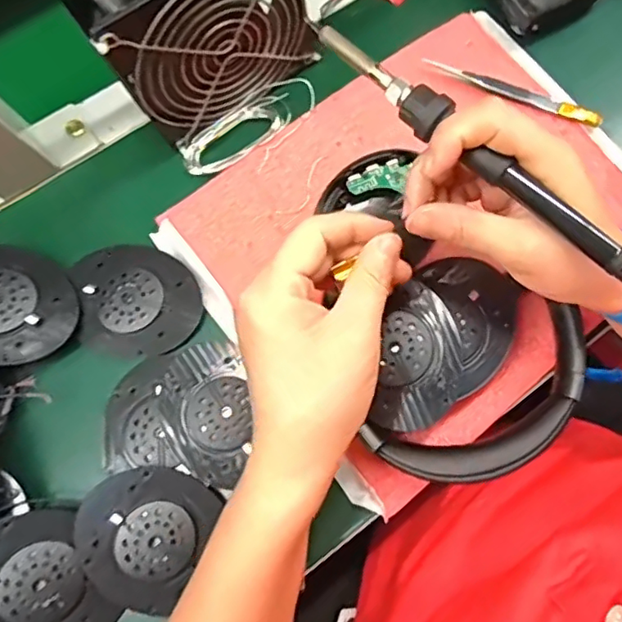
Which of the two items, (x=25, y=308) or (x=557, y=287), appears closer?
(x=557, y=287)

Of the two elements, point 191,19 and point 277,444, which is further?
point 191,19

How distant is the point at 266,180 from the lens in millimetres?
378

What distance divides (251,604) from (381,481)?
10.4cm

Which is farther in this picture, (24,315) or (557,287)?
(24,315)

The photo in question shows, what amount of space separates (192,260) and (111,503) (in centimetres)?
14.5

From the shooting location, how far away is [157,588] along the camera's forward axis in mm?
337

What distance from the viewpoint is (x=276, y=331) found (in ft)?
0.797

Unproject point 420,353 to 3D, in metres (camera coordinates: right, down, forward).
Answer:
(0.061, 0.023, 0.311)

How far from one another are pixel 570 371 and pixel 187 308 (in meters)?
0.234

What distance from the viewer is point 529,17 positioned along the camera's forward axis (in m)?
0.367

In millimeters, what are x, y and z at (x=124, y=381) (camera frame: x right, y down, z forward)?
(-108, 40, 367)

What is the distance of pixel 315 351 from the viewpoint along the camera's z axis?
0.245 meters

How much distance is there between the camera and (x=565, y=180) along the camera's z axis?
23.6 centimetres

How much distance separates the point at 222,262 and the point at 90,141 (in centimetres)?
13.3

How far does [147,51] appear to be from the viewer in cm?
30.8

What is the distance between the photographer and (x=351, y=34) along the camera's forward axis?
1.352 ft

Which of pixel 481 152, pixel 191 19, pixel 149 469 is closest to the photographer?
pixel 481 152

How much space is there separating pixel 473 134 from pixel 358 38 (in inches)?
9.01

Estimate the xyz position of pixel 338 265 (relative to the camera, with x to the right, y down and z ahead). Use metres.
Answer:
(0.014, -0.022, 0.273)

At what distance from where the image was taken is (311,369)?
0.245 meters

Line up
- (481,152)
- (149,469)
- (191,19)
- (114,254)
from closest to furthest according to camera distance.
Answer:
1. (481,152)
2. (191,19)
3. (149,469)
4. (114,254)

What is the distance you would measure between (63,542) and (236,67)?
28.9 centimetres
